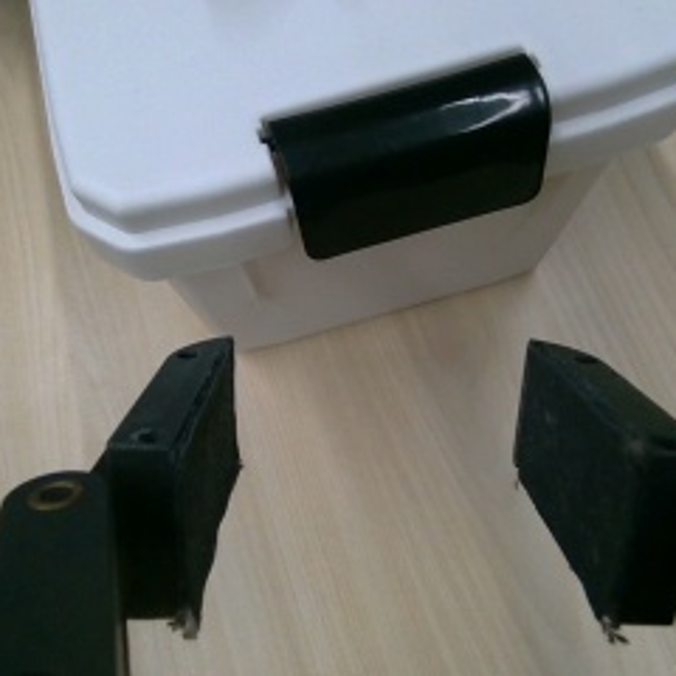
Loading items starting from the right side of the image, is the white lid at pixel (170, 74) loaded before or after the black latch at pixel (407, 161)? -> After.
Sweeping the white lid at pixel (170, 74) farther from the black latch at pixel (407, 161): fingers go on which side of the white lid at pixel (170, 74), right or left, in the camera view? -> Right.
